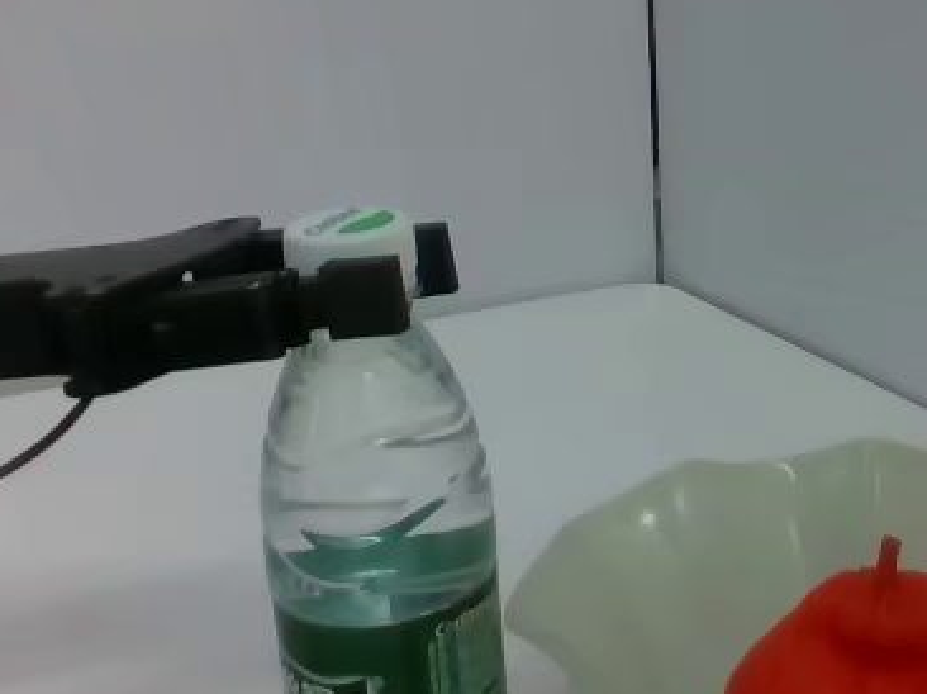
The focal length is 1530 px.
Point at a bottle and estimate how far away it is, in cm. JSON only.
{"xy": [376, 479], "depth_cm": 38.9}
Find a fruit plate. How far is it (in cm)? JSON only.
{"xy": [649, 593], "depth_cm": 50.6}
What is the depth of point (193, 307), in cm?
36.9
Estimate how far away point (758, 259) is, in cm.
85.5
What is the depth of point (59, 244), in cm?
80.2
